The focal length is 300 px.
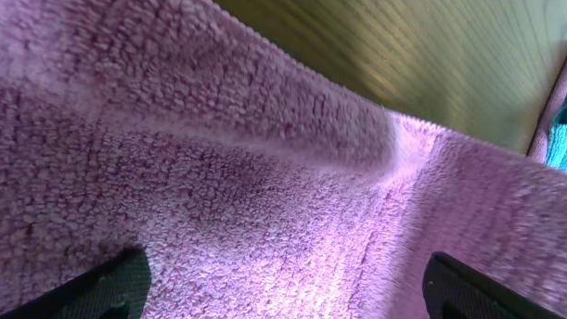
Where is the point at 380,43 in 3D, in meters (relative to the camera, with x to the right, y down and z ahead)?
(0.049, -0.059, 0.151)

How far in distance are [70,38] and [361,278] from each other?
0.163m

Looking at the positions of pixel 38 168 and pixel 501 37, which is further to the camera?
pixel 501 37

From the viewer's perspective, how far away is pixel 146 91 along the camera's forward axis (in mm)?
78

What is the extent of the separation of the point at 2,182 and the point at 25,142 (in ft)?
0.034

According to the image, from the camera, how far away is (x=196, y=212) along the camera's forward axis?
0.323 ft

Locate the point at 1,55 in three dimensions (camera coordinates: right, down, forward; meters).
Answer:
(-0.060, -0.022, 0.063)

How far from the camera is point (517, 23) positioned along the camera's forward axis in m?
0.260

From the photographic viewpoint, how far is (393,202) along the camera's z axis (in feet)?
0.531

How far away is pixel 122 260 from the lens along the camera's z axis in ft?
0.273

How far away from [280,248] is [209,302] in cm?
3.4

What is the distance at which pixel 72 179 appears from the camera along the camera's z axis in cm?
7.7

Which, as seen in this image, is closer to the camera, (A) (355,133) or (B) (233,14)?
(B) (233,14)

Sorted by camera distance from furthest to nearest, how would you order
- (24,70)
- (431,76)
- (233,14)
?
(431,76) > (233,14) > (24,70)

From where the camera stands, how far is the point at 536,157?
1.146 feet

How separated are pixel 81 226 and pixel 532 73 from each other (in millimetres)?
404

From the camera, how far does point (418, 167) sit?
0.159 m

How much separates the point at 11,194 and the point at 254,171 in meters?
0.066

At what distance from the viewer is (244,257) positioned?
11.4 cm

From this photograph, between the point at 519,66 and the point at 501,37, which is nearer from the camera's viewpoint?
the point at 501,37

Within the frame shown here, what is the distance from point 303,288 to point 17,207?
0.364 feet

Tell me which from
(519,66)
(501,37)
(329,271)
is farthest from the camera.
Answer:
(519,66)

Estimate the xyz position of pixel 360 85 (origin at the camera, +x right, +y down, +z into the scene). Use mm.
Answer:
(38, -36, 148)
